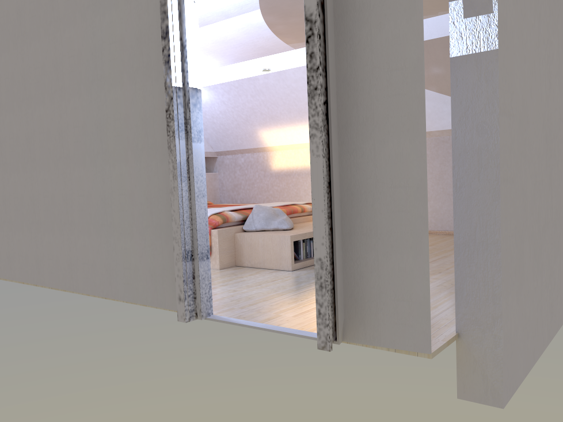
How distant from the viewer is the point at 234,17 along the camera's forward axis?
501 cm

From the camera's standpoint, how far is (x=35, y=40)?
3.97 metres

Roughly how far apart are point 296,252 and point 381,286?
7.54ft

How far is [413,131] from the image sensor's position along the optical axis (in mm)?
2150

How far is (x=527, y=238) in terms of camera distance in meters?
2.70

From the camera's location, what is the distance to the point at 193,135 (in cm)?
286

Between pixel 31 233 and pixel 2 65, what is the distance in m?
1.44

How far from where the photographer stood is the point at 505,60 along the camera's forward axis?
2348mm

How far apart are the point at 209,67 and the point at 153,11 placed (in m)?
4.09

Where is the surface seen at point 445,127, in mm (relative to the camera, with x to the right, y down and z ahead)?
(2007, -1019, 6244)

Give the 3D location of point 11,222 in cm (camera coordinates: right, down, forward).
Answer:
(-234, 10, 444)

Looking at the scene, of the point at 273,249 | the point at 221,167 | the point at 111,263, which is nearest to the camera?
the point at 111,263

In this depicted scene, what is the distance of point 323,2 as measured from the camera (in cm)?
234

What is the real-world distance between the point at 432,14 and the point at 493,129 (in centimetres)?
333

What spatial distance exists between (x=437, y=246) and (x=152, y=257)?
3257 mm

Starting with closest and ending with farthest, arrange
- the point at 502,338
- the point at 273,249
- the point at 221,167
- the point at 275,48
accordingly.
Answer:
1. the point at 502,338
2. the point at 273,249
3. the point at 275,48
4. the point at 221,167

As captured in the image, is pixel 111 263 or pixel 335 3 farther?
pixel 111 263

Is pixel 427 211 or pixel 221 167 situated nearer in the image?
pixel 427 211

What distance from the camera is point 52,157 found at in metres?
3.94

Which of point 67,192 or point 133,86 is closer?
point 133,86

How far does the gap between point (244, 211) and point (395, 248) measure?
2.93m

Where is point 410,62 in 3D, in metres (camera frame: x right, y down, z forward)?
(0.54, -0.62, 2.14)

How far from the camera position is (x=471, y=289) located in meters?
2.40
